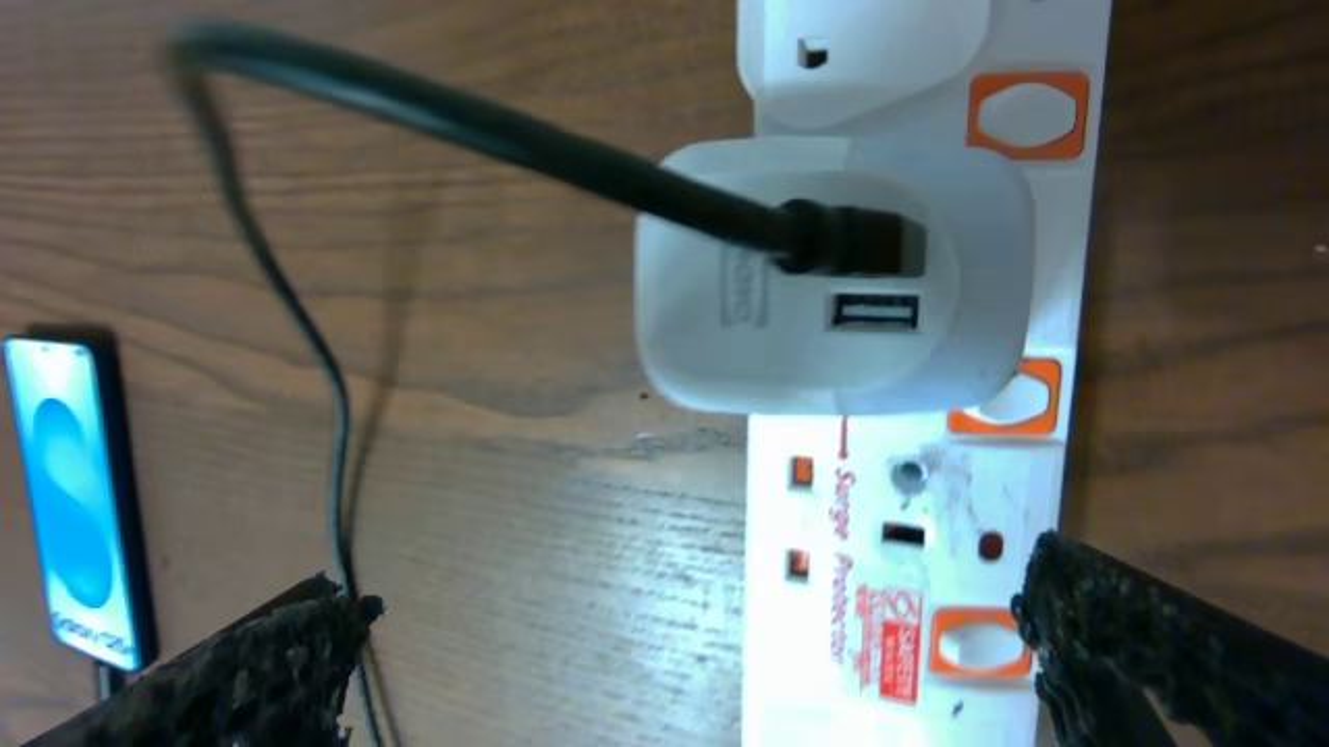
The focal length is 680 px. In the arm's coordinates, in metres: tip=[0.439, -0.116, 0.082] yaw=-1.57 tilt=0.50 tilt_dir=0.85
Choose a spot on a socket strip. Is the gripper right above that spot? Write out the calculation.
Socket strip: pixel (906, 501)
Spot straight below the gripper: (770, 489)
Error right in the picture ≈ 0.030 m
Error up in the picture ≈ 0.001 m
Picture right, in the arm's axes = (cos(yaw), sin(yaw)) = (cos(-1.57), sin(-1.57)) = (0.001, -1.000)
Picture up, in the arm's axes = (-sin(yaw), cos(yaw)) = (1.000, 0.001)
Move = error right * picture right + error up * picture up = 0.030 * (0.001, -1.000) + 0.001 * (1.000, 0.001) = (0.001, -0.030) m
New position = tip + move = (0.439, -0.116) + (0.001, -0.030) = (0.440, -0.146) m
Distance to move = sqrt(0.001^2 + (-0.030)^2) = 0.030 m
Lined up (within 0.02 m)? 0.030 >= 0.02, so no
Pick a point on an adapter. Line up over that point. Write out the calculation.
Adapter: pixel (769, 341)
Spot straight below the gripper: (770, 489)
Error right in the picture ≈ 0.007 m
Error up in the picture ≈ 0.037 m
Picture right, in the arm's axes = (cos(yaw), sin(yaw)) = (cos(-1.57), sin(-1.57)) = (0.001, -1.000)
Picture up, in the arm's axes = (-sin(yaw), cos(yaw)) = (1.000, 0.001)
Move = error right * picture right + error up * picture up = 0.007 * (0.001, -1.000) + 0.037 * (1.000, 0.001) = (0.037, -0.007) m
New position = tip + move = (0.439, -0.116) + (0.037, -0.007) = (0.476, -0.123) m
Distance to move = sqrt(0.037^2 + (-0.007)^2) = 0.038 m
Lined up before the move (within 0.02 m)? 0.038 >= 0.02, so no
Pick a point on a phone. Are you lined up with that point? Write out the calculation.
Phone: pixel (67, 393)
Spot straight below the gripper: (770, 489)
Error right in the picture ≈ -0.325 m
Error up in the picture ≈ 0.000 m
Picture right, in the arm's axes = (cos(yaw), sin(yaw)) = (cos(-1.57), sin(-1.57)) = (0.001, -1.000)
Picture up, in the arm's axes = (-sin(yaw), cos(yaw)) = (1.000, 0.001)
Move = error right * picture right + error up * picture up = -0.325 * (0.001, -1.000) + 0.000 * (1.000, 0.001) = (0.000, 0.325) m
New position = tip + move = (0.439, -0.116) + (0.000, 0.325) = (0.439, 0.209) m
Distance to move = sqrt(0.000^2 + 0.325^2) = 0.325 m
Lined up (within 0.02 m)? 0.325 >= 0.02, so no
